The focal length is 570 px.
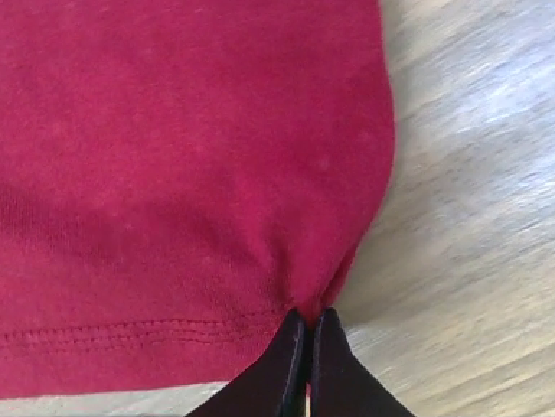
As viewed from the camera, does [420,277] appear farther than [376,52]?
Yes

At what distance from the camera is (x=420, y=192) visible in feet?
0.431

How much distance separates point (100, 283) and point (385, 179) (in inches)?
3.18

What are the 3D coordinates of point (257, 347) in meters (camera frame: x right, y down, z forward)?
(-0.005, 0.038, 0.155)

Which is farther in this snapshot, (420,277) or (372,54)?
(420,277)

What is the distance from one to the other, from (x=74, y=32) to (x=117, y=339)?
0.082m

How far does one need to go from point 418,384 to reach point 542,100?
82mm

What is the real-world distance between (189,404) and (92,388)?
29mm

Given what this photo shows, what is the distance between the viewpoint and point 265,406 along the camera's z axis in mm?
84

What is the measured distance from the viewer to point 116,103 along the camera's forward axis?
0.135 meters

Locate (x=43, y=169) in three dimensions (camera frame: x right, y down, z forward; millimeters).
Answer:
(-57, -9, 145)

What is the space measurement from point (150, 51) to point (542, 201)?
95mm

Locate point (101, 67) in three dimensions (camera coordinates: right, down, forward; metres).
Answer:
(-0.039, -0.031, 0.132)

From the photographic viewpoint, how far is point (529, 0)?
112mm

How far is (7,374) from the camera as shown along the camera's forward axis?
17.4cm

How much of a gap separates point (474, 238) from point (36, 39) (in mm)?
110

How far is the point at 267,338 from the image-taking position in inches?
6.04

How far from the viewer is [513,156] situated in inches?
4.90

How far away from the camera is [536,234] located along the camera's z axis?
0.427 feet

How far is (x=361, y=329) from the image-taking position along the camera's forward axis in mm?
149
